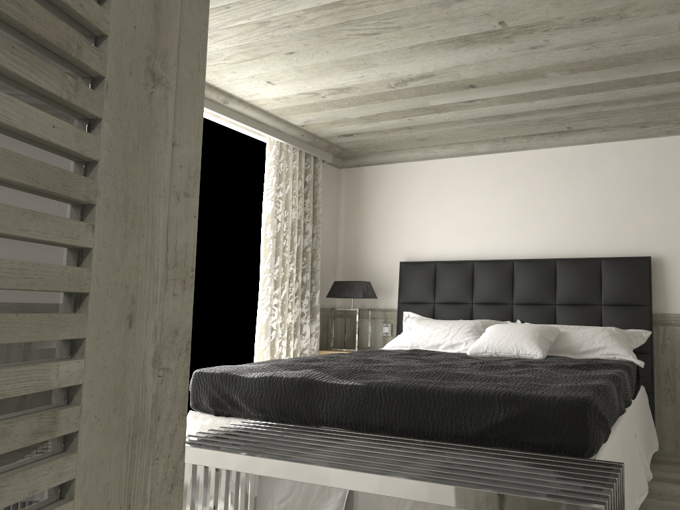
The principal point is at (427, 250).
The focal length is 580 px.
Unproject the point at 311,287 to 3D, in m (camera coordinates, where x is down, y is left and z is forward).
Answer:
(0.36, 1.14, 5.75)

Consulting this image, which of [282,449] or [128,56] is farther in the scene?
[282,449]

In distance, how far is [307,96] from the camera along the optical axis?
4558 millimetres

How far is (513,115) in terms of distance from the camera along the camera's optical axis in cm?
491

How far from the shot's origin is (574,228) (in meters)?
5.36

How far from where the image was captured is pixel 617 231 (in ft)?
17.1

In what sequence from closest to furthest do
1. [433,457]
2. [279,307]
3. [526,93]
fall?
[433,457]
[526,93]
[279,307]

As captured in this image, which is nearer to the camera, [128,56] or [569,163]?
[128,56]

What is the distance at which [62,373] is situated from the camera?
2.61ft

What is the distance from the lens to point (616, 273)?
504 cm

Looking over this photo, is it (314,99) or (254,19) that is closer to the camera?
(254,19)

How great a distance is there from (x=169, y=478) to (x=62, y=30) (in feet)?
2.56

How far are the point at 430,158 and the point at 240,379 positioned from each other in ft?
11.4

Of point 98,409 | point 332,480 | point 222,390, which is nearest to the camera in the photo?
point 98,409

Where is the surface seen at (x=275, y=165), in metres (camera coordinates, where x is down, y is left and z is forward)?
(-0.78, 1.38, 5.28)

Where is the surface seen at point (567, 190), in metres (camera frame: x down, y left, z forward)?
(-0.56, -1.31, 5.42)

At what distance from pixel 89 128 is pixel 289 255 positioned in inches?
181

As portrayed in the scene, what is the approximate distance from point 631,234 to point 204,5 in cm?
458

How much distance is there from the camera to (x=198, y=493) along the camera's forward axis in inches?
103

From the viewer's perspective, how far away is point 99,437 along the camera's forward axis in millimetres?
878

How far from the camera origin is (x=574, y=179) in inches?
213

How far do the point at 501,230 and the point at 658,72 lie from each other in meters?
2.14

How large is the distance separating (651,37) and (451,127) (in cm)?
210
